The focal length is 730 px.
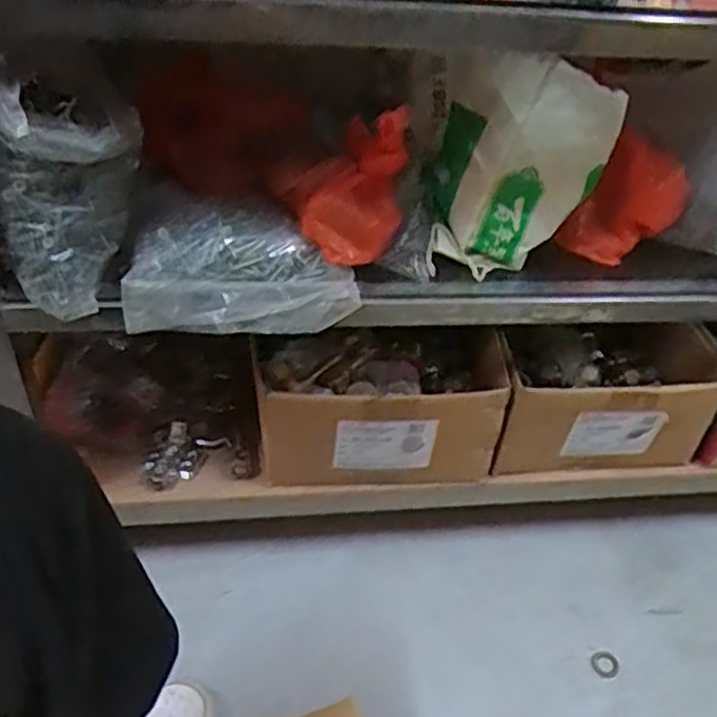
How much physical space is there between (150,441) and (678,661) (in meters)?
0.553

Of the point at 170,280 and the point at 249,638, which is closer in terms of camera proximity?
the point at 170,280

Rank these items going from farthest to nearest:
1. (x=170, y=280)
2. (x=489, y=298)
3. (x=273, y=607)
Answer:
(x=273, y=607) > (x=489, y=298) > (x=170, y=280)

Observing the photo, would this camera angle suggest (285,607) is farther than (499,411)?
Yes

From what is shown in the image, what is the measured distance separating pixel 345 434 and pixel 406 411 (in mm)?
59

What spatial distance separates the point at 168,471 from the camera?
680 millimetres

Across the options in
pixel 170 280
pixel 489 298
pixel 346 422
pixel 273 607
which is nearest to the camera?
pixel 170 280

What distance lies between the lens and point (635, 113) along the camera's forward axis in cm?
55.8

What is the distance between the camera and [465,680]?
69.5cm

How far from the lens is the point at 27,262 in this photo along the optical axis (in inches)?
19.18

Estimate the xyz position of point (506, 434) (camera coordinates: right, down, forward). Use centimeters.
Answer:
(13.9, 7.2, 68.8)

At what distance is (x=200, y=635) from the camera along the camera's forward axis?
27.25 inches

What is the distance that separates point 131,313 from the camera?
48.8cm

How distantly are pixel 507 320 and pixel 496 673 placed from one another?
1.161 ft

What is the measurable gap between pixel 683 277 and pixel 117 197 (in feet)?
1.518

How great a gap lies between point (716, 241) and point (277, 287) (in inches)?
14.75

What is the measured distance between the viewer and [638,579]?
2.511 ft

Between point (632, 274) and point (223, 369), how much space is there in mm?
398

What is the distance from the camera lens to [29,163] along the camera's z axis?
0.426 metres

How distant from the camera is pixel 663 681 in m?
0.692

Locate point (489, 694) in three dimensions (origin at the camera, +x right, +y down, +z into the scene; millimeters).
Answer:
(123, 316, 686)

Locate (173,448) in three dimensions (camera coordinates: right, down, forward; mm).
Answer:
(-178, 87, 702)

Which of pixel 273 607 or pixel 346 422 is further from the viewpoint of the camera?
pixel 273 607
